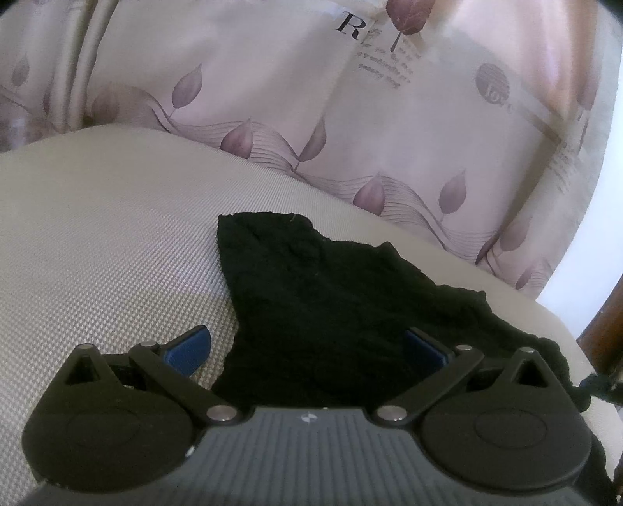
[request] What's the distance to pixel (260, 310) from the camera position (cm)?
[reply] 18.5 cm
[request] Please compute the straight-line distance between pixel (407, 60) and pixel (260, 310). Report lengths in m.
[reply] 0.424 m
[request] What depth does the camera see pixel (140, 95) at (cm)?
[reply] 41.3 cm
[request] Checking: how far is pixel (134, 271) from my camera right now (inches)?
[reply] 7.5 in
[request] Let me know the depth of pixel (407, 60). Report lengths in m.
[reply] 0.352 m
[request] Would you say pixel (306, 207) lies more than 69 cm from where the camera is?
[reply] no
